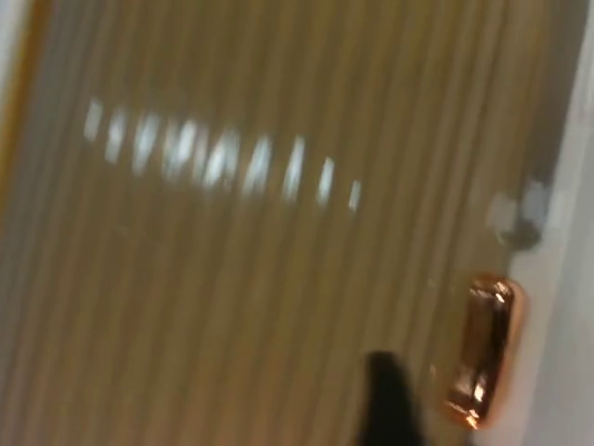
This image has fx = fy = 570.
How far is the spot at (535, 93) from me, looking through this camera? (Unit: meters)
0.164 m.

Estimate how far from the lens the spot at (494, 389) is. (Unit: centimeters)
15.8 cm.

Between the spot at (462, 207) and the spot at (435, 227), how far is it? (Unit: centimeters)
0.9 cm.

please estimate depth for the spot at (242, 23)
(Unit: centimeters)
16.4 cm.

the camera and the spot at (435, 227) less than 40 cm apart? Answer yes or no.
Yes.

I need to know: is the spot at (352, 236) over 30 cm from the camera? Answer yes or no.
No.

